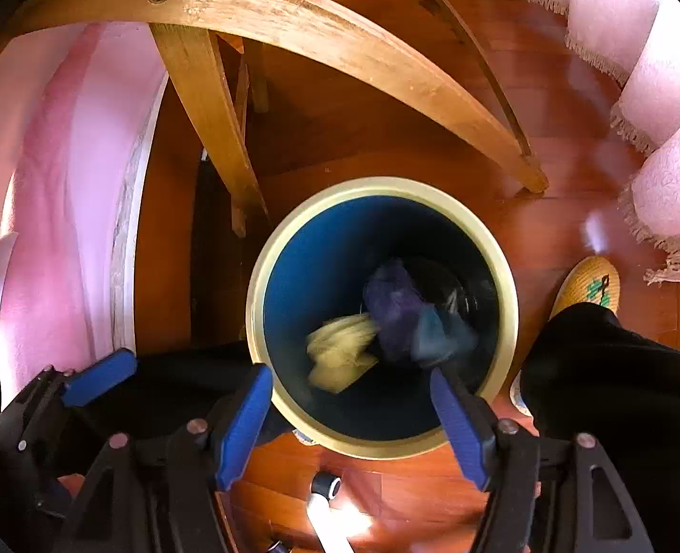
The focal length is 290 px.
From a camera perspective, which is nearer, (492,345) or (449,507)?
(492,345)

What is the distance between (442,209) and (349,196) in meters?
0.081

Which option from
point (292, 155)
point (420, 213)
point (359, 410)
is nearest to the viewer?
point (420, 213)

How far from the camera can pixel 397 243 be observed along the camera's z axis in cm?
37.5

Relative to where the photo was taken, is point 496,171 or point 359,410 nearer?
point 359,410

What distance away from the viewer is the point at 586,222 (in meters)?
0.354

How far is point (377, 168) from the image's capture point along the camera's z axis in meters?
0.501

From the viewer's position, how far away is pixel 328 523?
15.73 inches

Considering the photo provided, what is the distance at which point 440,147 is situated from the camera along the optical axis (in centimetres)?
46.0

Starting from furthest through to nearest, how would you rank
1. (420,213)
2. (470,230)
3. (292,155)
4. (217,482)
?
1. (292,155)
2. (420,213)
3. (470,230)
4. (217,482)

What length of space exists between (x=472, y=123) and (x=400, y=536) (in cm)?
70.7

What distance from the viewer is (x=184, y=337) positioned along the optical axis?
1.423 feet

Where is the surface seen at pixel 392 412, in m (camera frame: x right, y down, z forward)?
(0.056, 0.148, 0.291)

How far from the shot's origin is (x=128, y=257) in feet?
1.108

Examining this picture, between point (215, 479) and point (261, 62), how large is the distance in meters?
0.675

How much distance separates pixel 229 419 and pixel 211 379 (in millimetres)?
326

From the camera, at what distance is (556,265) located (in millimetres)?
374

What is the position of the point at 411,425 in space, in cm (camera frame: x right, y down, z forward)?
(6.6, 13.8, 23.8)

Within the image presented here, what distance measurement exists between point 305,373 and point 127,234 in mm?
320

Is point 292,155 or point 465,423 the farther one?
point 292,155

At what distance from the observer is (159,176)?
391 mm

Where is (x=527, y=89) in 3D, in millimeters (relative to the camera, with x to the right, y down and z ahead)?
(366, -382, 401)

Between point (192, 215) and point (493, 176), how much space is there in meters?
0.531
